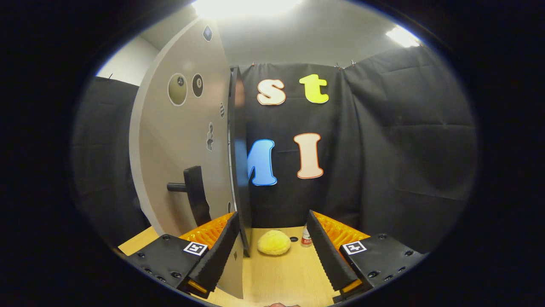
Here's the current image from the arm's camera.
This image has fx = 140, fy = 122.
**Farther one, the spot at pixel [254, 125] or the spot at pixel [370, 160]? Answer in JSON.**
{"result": "spot at pixel [254, 125]"}

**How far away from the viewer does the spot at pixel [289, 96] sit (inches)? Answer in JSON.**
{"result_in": 32.2}

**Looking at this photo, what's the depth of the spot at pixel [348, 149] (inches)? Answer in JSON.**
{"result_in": 30.6}

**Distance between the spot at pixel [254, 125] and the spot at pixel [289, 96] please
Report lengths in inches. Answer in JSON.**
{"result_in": 12.4}

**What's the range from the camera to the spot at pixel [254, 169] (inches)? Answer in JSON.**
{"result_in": 32.5}

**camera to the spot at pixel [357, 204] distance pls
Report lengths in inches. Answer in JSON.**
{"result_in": 29.2}

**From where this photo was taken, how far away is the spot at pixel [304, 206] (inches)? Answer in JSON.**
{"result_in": 32.6}

